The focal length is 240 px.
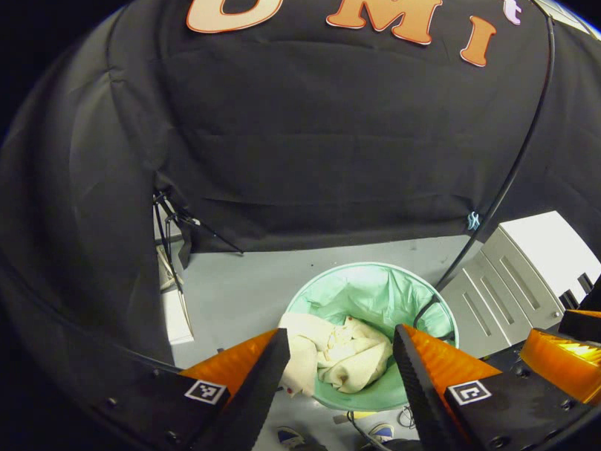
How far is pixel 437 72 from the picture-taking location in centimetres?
46.1

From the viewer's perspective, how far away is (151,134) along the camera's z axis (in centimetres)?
57.1

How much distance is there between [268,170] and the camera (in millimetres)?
749

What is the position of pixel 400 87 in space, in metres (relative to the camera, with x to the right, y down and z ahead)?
(0.263, -0.451, 0.523)

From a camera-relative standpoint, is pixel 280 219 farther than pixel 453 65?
Yes

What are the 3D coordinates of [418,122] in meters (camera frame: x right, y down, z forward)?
(0.346, -0.361, 0.596)

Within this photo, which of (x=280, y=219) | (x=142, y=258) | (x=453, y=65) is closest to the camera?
(x=453, y=65)

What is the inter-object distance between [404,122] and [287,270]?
2.528ft

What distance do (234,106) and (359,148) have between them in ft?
1.335

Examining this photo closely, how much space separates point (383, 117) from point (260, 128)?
363mm

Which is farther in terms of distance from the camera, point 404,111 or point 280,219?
point 280,219

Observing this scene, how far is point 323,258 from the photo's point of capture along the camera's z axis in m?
1.014

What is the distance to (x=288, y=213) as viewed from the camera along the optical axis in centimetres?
89.1

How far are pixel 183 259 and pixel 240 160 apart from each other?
1.924ft

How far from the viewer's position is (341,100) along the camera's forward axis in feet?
1.892

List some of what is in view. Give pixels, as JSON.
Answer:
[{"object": "laundry hamper", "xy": [443, 313]}, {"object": "grey floor", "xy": [238, 291]}, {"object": "clothes", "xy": [342, 354]}]

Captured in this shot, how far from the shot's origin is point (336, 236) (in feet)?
3.242

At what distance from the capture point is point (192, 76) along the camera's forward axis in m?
0.489
